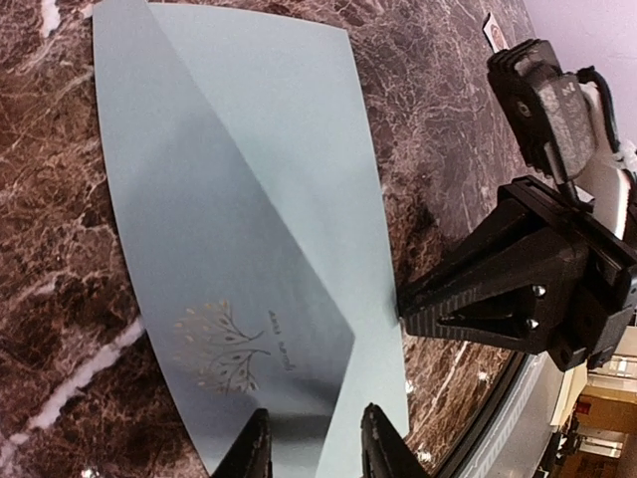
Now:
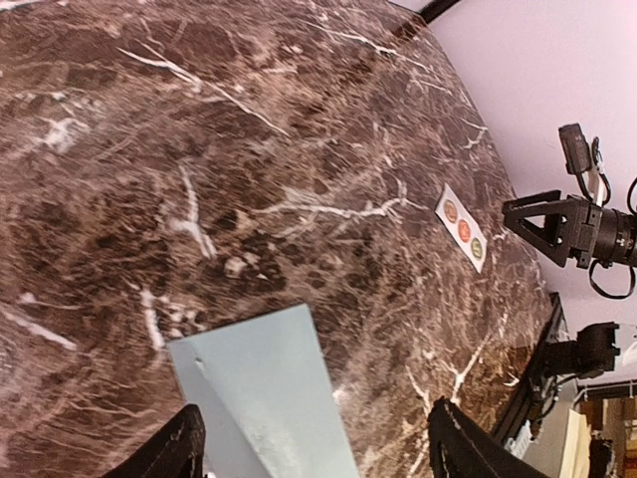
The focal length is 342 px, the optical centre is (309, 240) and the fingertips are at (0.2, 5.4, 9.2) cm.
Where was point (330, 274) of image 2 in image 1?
[369, 16]
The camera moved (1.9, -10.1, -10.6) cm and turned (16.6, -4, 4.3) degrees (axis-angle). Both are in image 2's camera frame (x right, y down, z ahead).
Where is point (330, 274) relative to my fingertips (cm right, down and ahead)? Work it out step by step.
In image 1: (369, 16)
Lens distortion: too large to triangulate
Depth ≈ 28.4 cm
Right of the camera = (x - centre x) * depth / focal length = (330 - 309) * 28.4 / 342 = 1.7 cm
Down from the camera = (y - centre y) * depth / focal length = (274 - 240) * 28.4 / 342 = 2.8 cm
Offset = (right, down, depth) - fingertips = (1.7, 2.8, 28.4) - (0.2, 5.4, 9.2) = (1.5, -2.6, 19.2) cm
Would closing now pinch that exact spot? no
